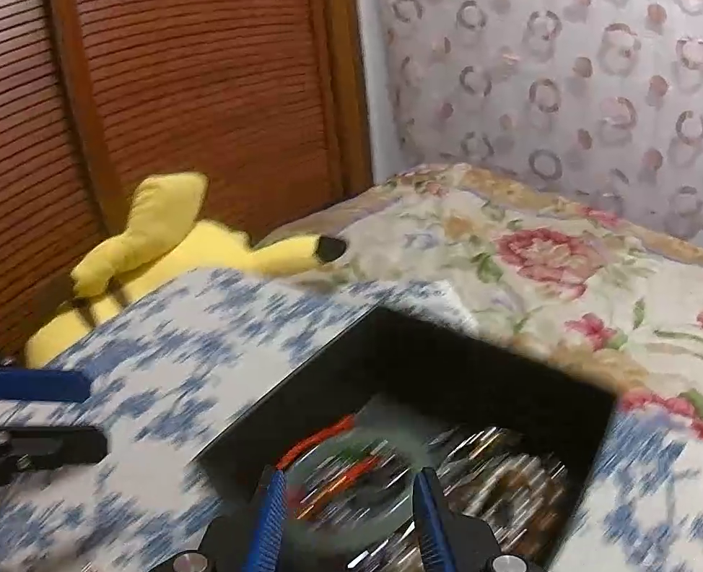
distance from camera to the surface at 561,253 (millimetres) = 977
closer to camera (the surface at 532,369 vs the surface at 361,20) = surface at 532,369
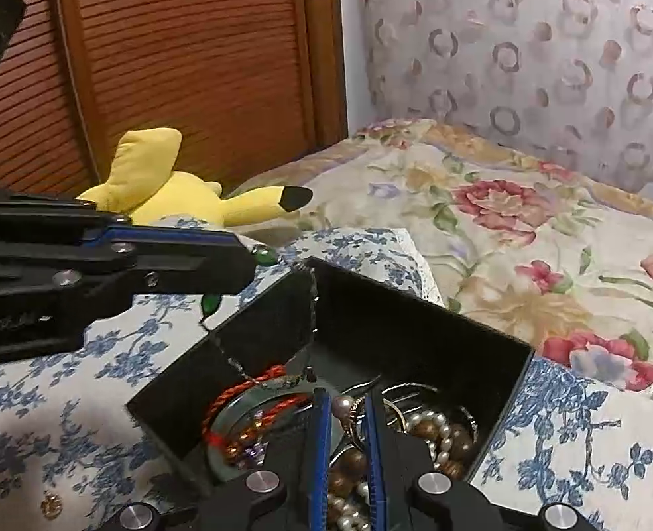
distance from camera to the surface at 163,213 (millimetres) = 626
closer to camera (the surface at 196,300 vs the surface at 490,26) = surface at 196,300
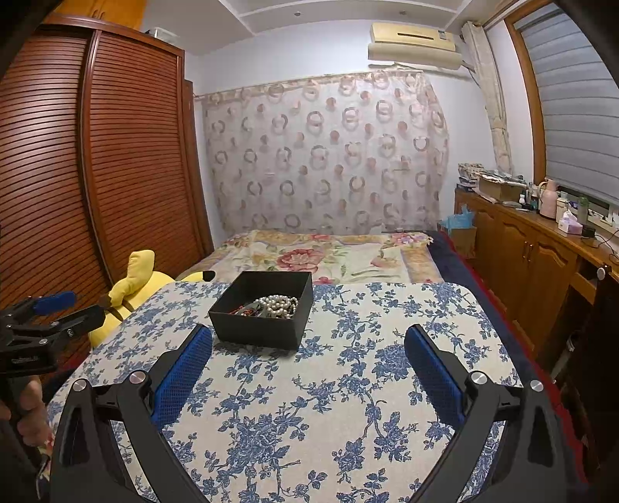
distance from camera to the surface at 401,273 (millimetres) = 1036
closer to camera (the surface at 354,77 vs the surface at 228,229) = surface at 354,77
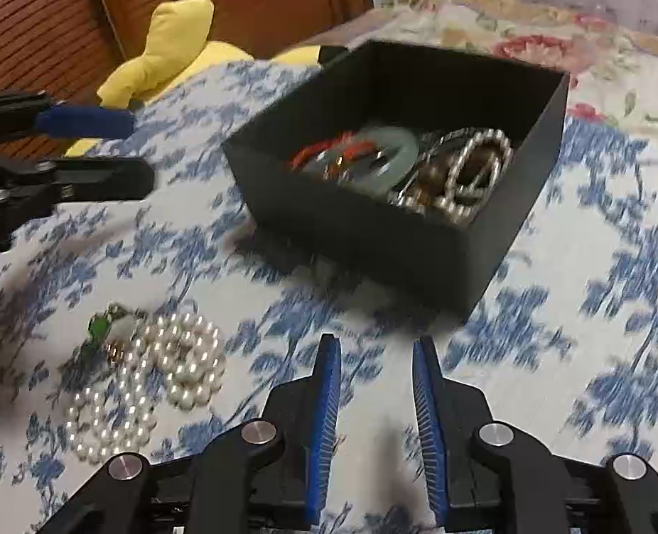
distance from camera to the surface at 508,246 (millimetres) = 185
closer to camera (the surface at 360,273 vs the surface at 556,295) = surface at 556,295
